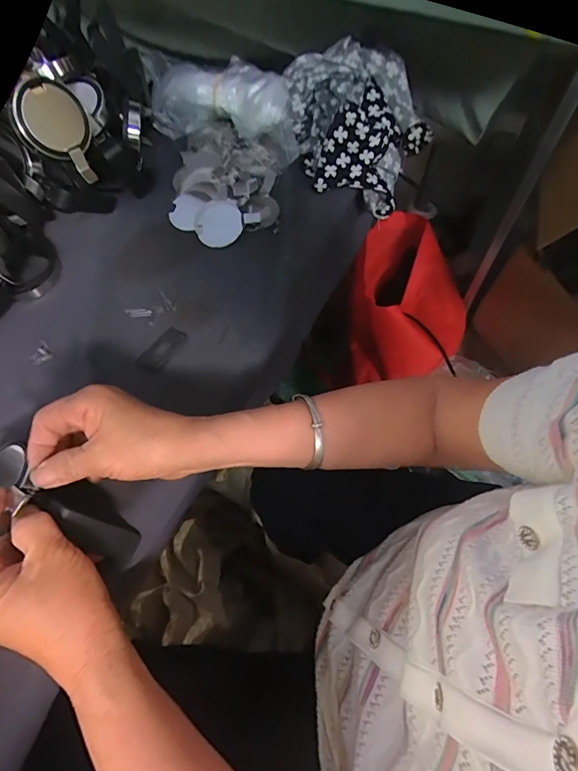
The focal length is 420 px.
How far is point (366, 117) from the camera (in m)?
0.483
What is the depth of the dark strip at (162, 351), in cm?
40.4
